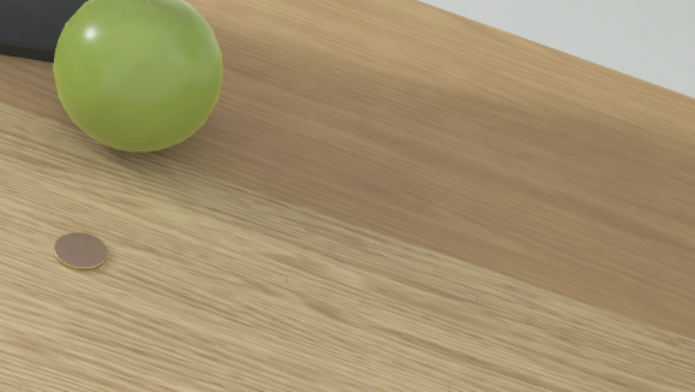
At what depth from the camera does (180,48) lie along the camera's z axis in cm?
55.9

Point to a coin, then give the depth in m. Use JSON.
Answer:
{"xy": [81, 251], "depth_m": 0.531}

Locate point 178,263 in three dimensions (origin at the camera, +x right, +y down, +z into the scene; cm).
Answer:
(-7.6, 3.0, 54.4)

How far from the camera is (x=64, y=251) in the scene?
1.734ft

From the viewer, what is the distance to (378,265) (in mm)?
579

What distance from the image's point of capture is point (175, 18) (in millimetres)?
566

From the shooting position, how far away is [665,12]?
2664 mm

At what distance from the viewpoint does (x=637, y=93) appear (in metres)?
0.778

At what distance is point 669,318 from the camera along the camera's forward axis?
0.604 meters

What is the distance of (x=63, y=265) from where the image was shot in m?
0.524
